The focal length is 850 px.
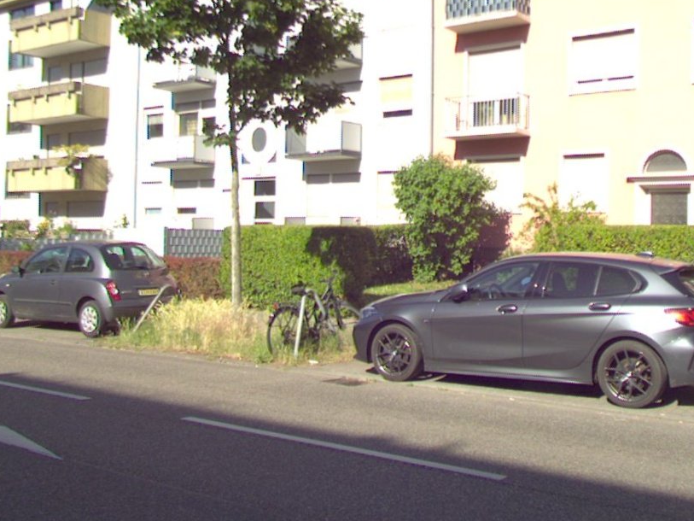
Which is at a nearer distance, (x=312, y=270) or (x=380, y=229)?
(x=312, y=270)

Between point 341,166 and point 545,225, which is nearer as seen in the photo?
point 545,225

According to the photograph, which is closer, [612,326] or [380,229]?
[612,326]

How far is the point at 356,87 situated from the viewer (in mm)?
25912

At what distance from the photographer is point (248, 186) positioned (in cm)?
2885

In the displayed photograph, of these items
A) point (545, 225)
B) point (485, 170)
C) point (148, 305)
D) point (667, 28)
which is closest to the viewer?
point (148, 305)

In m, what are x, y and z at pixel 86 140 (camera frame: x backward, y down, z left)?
(-34.42, -4.69, 10.35)

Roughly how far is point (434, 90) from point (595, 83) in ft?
15.7

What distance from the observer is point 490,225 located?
22834 mm

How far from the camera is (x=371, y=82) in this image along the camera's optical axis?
2539cm

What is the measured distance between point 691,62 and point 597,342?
13696 millimetres

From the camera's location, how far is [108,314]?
13670mm

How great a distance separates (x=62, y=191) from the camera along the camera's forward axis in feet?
108

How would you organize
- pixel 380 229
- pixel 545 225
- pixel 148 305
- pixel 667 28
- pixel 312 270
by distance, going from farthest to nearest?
pixel 380 229
pixel 545 225
pixel 667 28
pixel 312 270
pixel 148 305

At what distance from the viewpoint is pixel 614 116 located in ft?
67.5

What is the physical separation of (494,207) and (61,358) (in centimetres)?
1380

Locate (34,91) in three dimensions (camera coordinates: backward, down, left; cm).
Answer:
(-3373, -644, 1221)

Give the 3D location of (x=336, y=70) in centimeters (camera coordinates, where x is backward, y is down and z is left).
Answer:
(-1225, -269, 15)

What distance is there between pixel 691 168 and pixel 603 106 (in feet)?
8.89

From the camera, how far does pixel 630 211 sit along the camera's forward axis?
20431mm

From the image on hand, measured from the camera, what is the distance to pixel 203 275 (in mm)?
18816

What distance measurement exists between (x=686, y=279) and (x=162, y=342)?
7.37 metres

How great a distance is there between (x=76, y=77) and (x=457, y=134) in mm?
19040
